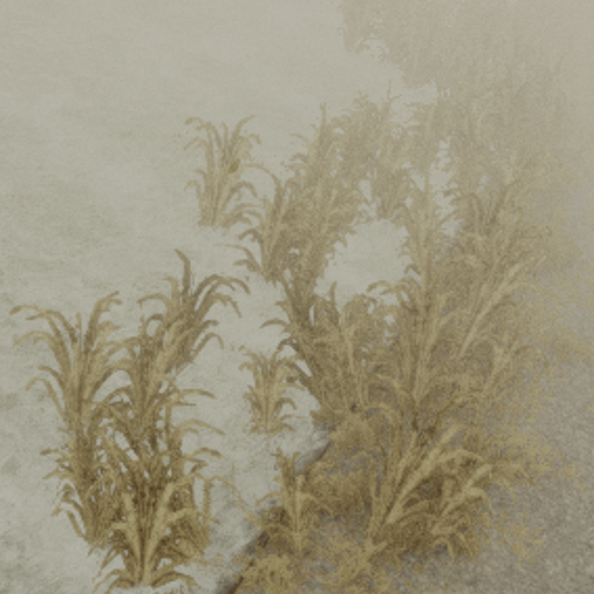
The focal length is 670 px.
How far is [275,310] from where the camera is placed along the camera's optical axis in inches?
362

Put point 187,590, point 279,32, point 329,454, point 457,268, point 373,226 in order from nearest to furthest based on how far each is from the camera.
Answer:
point 187,590, point 329,454, point 457,268, point 373,226, point 279,32

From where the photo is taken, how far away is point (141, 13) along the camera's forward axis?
634 inches

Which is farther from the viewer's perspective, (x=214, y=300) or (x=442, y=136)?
(x=442, y=136)

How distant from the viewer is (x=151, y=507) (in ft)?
16.6

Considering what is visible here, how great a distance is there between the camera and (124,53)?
46.9 feet

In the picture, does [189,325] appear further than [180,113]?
No

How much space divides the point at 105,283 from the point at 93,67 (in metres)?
6.23

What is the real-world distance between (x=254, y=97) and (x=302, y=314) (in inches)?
324

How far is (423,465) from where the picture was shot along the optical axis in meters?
5.33

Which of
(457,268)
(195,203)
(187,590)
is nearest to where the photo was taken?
(187,590)

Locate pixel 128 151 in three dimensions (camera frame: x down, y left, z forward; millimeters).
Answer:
(-2293, 2552, 11495)

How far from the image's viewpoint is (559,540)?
6395 mm

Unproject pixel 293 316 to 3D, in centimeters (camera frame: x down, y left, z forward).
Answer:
(21, -1, 707)

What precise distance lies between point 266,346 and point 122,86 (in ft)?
22.7

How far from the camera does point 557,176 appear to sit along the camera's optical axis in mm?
12474

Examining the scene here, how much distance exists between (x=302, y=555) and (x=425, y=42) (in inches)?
516

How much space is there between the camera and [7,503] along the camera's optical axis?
250 inches

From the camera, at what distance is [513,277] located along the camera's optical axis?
7751mm

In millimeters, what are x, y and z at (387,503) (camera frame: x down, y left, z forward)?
(1791, -807, 5695)

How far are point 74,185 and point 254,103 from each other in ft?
16.1

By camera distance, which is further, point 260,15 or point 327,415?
point 260,15

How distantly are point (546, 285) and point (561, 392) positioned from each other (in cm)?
243
